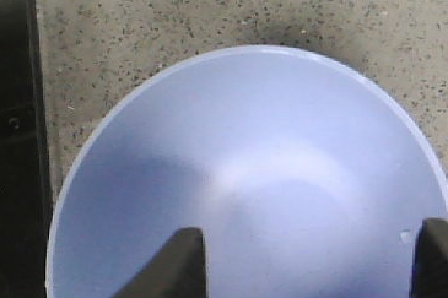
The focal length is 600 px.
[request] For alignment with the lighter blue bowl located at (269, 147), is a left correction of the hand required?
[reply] yes
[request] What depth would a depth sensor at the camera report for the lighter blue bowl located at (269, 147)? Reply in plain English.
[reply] 28.9 cm.
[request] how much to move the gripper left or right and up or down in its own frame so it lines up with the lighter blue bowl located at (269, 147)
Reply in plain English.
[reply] Move 2.0 cm left and 5.0 cm down.
